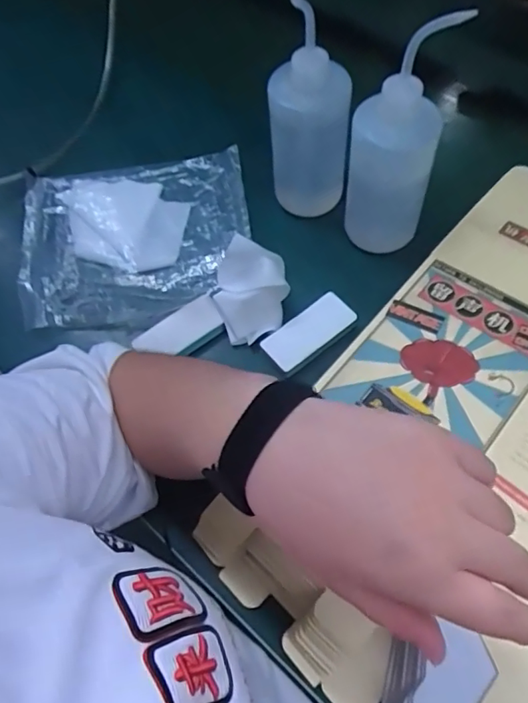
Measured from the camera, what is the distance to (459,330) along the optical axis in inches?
17.79

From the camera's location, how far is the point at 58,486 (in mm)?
312

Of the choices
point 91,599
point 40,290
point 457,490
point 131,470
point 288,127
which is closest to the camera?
point 457,490

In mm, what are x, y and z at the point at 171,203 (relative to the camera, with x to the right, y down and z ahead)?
(-104, -167, 600)

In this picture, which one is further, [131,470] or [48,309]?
[48,309]

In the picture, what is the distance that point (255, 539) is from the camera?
1.299 ft

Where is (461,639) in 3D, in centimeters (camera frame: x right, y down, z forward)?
(12.9, 18.8, 34.8)

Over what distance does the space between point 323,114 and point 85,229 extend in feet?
0.922

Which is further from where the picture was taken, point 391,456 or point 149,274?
point 149,274

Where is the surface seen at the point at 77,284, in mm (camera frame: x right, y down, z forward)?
(-192, -69, 549)

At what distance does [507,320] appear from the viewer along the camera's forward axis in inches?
17.77

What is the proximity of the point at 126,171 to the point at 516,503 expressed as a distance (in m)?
0.515

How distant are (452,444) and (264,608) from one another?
23.8 cm

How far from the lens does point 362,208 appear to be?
20.49 inches

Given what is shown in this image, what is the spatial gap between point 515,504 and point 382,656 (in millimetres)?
142

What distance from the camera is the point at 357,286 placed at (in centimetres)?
59.9

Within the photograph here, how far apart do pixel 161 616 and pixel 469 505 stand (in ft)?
0.564

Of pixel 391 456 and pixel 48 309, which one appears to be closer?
pixel 391 456

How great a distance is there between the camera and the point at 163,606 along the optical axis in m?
0.293

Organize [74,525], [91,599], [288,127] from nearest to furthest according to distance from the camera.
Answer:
[91,599]
[74,525]
[288,127]

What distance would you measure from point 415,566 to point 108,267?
441mm

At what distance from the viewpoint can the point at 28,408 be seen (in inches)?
12.81

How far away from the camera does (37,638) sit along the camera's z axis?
0.240m
